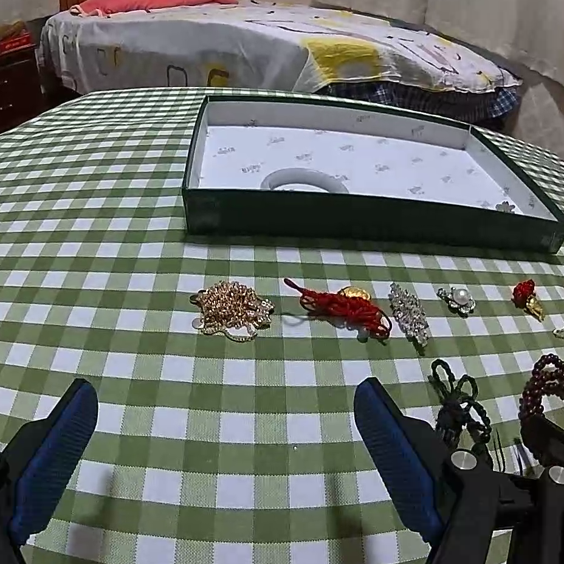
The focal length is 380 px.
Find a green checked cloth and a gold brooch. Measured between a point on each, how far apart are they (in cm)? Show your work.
Green checked cloth: pixel (225, 531), depth ≈ 12.0 cm
Gold brooch: pixel (228, 306), depth ≈ 19.6 cm
Offset in the image plane ≈ 8.2 cm
Depth offset = 19.6 - 12.0 = 7.6 cm
Total distance = √(offset in the image plane² + depth offset²) = √(8.2² + 7.6²) = 11.2 cm
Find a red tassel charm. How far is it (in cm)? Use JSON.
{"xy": [363, 314], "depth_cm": 18.8}
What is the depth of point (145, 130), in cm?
38.6
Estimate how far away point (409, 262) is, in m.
0.231
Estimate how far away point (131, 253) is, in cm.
23.4
